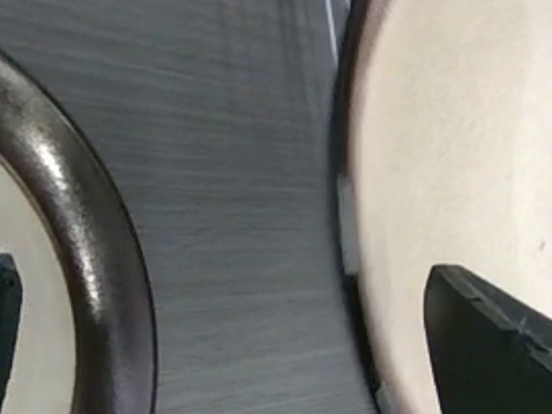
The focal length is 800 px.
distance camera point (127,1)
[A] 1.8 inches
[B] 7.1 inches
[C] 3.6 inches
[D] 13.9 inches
D
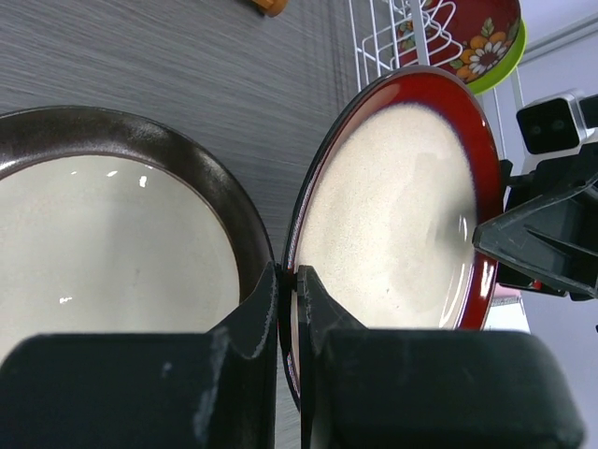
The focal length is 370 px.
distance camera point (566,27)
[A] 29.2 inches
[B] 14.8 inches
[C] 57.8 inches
A
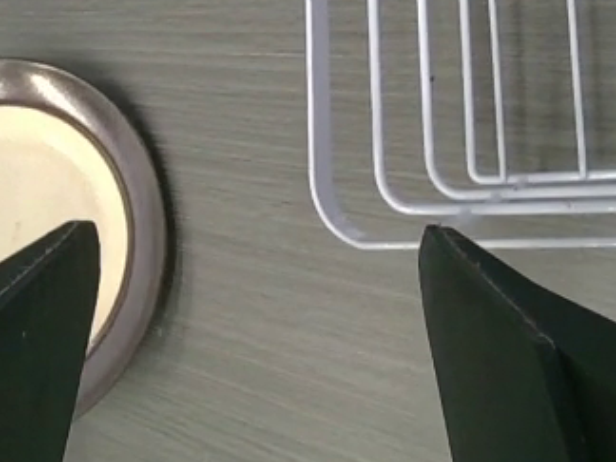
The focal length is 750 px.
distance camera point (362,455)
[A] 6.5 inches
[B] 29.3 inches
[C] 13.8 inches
C
